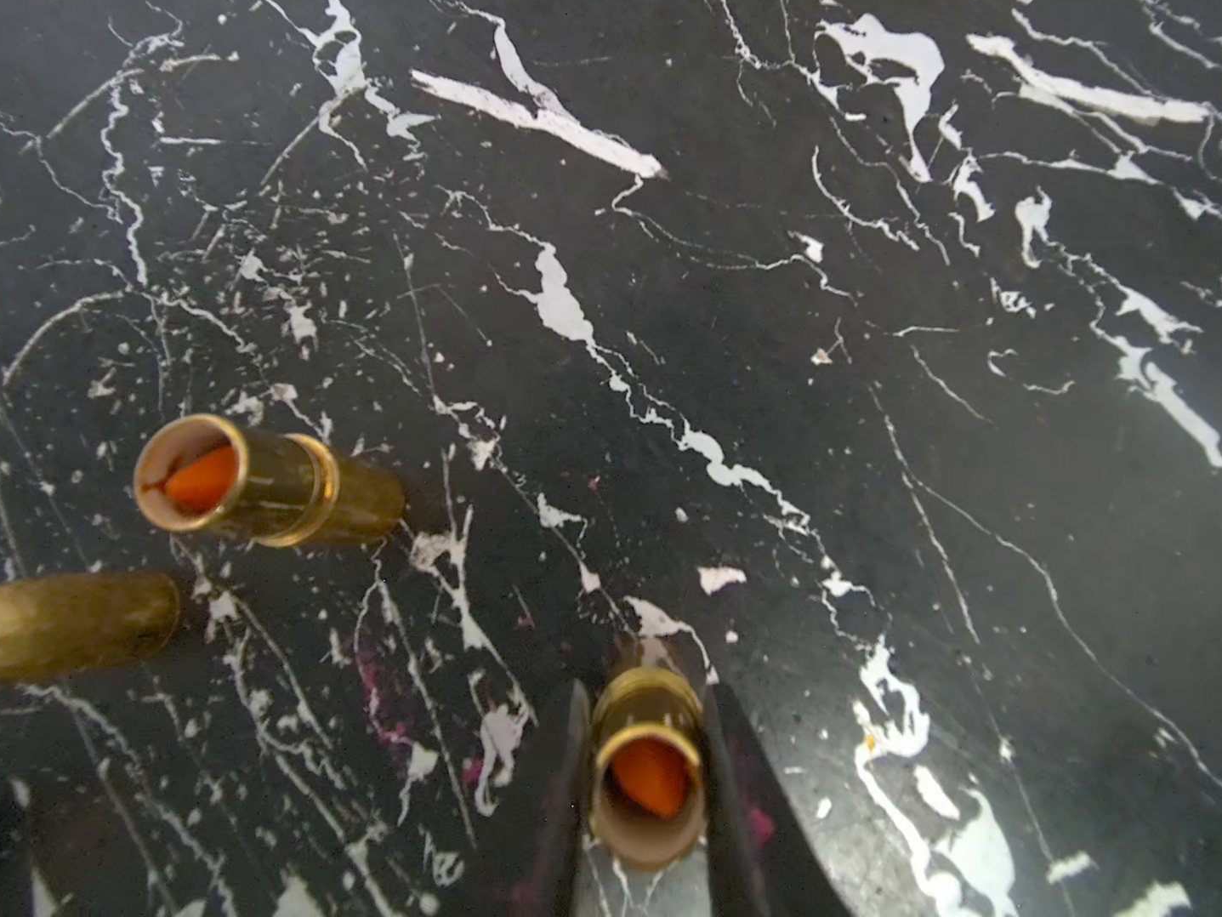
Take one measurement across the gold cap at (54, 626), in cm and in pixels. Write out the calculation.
True size: about 1.9 cm
Edge pixels: (47, 575), (62, 677)
Apparent size = sqrt((62 - 47)^2 + (677 - 575)^2) = 103 px
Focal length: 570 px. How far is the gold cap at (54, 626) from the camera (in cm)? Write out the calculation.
Depth = focal length * true size / apparent size = 570 * 1.9 / 103 = 10.5 cm
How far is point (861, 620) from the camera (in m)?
0.134
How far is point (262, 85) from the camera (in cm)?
16.7
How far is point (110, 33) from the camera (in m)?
0.170
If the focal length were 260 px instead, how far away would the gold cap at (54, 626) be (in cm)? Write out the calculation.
Depth = focal length * true size / apparent size = 260 * 1.9 / 103 = 4.8 cm
